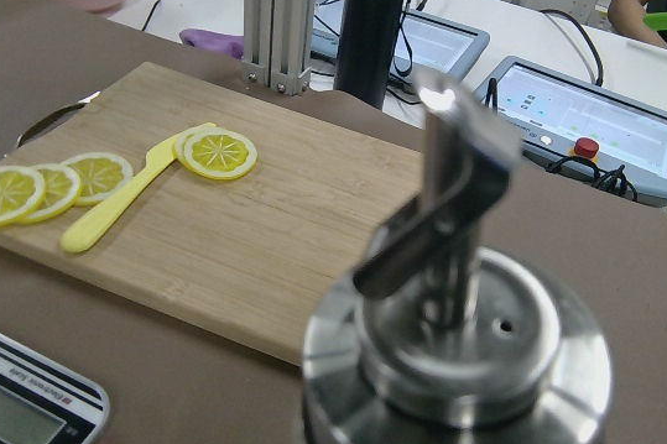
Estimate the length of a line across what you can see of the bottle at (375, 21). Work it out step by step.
Real span ~ 6.7 cm
Edges: (343, 15), (399, 26)
Span in pixels = sqrt((399 - 343)**2 + (26 - 15)**2) = 57 px
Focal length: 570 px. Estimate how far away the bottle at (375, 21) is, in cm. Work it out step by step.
Distance from the camera = focal length * real span / span in pixels = 570 * 6.7 / 57 = 67.0 cm
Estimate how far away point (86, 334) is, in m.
0.358
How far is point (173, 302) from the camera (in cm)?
37.0
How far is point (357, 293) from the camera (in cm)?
17.1
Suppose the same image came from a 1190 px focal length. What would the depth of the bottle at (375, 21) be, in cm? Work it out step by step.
Distance from the camera = focal length * real span / span in pixels = 1190 * 6.7 / 57 = 139.9 cm
